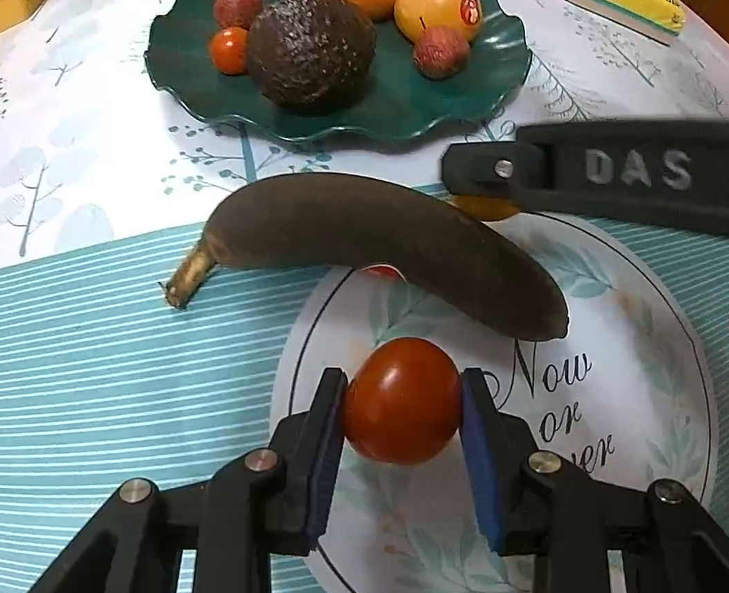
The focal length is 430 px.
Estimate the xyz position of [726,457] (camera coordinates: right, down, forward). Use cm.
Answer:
(17.5, 8.3, 14.1)

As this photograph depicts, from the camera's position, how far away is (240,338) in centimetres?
15.5

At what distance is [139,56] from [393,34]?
0.581ft

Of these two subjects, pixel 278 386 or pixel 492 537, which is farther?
pixel 278 386

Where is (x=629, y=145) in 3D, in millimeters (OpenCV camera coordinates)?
(44, -25, 58)

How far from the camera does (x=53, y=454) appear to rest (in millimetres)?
127

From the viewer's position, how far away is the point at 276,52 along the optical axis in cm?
16.1

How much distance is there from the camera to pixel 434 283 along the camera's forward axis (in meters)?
0.148

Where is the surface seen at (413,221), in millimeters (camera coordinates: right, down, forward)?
(17, -26, 145)

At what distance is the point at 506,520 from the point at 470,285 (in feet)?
0.298

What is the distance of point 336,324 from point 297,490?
9.2 cm

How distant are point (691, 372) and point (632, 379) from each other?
0.041 metres

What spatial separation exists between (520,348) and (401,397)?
79 mm

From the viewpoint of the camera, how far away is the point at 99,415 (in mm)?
137

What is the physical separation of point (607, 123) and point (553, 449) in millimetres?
125

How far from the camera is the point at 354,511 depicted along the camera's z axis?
13.2 cm

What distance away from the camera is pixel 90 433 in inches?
5.24

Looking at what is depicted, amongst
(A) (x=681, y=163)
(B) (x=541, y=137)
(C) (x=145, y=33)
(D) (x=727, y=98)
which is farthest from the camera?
(D) (x=727, y=98)

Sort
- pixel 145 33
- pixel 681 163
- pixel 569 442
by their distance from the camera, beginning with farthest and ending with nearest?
pixel 145 33, pixel 569 442, pixel 681 163

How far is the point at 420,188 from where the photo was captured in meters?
0.191

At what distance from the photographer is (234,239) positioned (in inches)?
5.82

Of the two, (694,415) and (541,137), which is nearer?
(541,137)

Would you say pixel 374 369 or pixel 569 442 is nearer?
pixel 374 369
